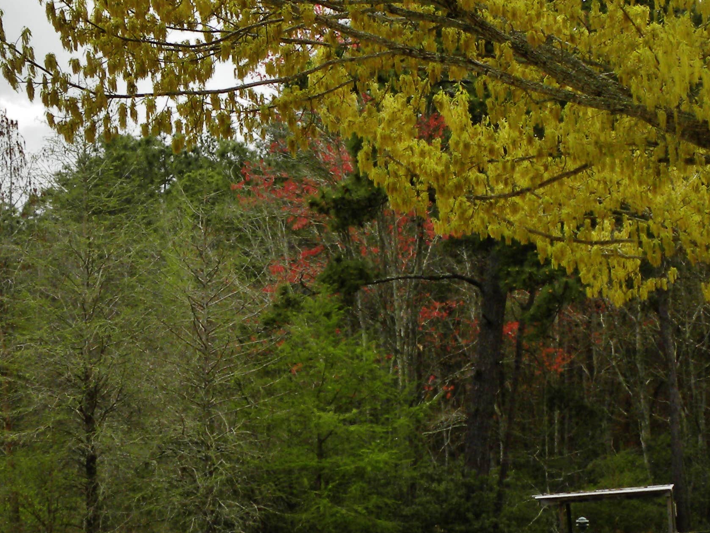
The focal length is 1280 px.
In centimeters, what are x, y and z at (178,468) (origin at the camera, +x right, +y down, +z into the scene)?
(-363, 414, 2592)

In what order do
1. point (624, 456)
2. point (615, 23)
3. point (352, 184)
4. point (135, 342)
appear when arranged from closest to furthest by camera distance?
point (615, 23), point (352, 184), point (135, 342), point (624, 456)

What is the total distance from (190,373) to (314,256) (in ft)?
24.5

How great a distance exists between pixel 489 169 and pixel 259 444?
19.8 m

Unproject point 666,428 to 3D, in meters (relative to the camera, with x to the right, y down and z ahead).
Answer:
(9.93, 5.18, 40.96)

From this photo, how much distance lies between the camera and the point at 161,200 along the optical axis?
3682 cm

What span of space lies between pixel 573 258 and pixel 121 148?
25.5 meters

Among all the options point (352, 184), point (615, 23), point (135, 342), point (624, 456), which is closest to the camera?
point (615, 23)

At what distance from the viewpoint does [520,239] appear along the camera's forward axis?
8844mm

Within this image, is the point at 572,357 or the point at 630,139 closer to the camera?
the point at 630,139

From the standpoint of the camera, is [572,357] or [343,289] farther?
[572,357]

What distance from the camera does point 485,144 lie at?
8050mm

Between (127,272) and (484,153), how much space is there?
71.2 feet

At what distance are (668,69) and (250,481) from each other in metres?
22.0

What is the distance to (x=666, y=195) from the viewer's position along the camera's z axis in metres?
8.16

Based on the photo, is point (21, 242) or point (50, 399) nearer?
point (50, 399)

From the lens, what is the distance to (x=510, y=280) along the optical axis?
24464mm

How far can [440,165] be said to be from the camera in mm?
8017

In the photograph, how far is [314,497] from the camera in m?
26.6

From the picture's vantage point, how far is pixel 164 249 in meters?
30.0

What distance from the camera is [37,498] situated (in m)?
27.4

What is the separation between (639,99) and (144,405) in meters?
22.4

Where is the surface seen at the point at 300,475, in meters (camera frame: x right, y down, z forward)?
(-1.16, 4.46, 27.07)
